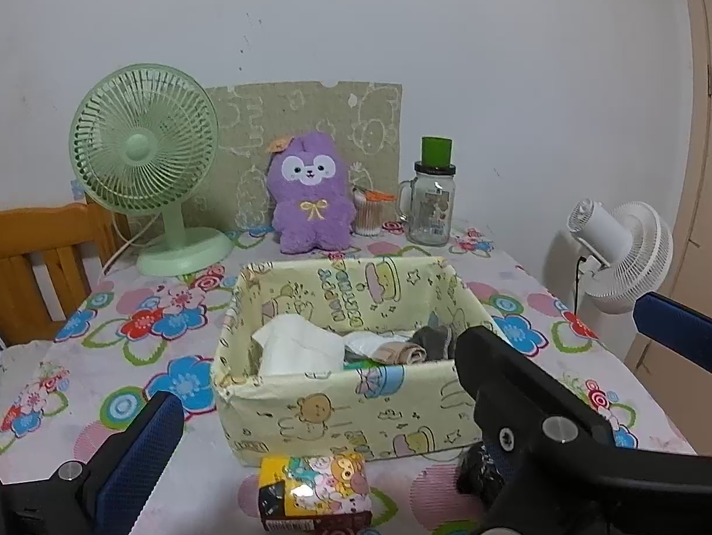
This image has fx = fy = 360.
Could you estimate how far the purple plush toy is from the camera?
A. 55.9 centimeters B. 38.6 centimeters
Answer:
A
Could you estimate how far the green lid is from the camera?
A. 53.4 centimeters B. 75.2 centimeters
Answer:
A
Could you estimate how far the white cloth at (296, 346) is from the camera?
A. 113.4 centimeters B. 13.8 centimeters C. 56.2 centimeters D. 27.9 centimeters
Answer:
D
